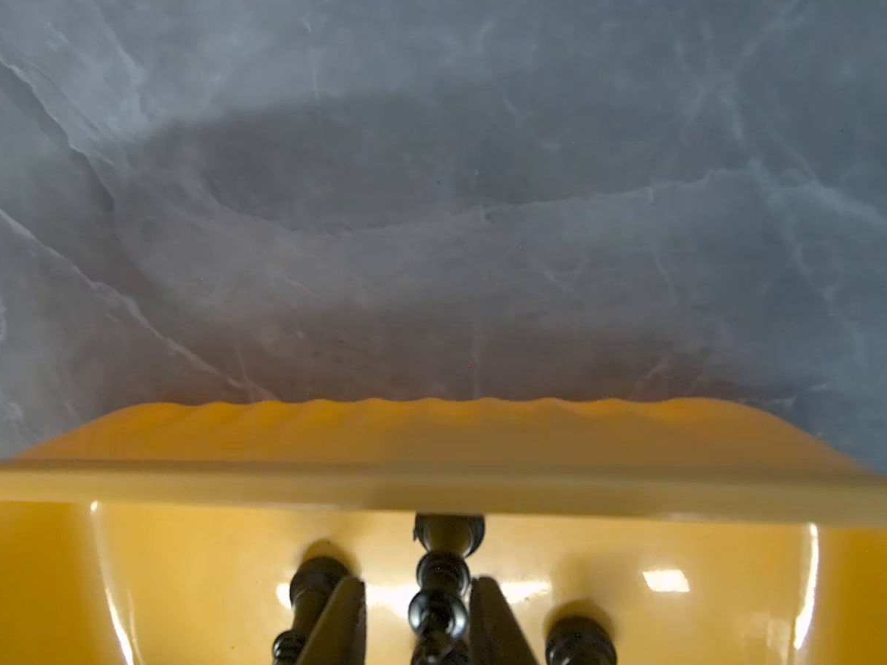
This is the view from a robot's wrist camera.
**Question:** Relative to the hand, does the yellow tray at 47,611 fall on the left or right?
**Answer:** left

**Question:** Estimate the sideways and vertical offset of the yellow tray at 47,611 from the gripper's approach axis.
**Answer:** left 11.1 cm, down 5.5 cm

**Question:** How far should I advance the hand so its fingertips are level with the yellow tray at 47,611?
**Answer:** approx. 3.7 cm

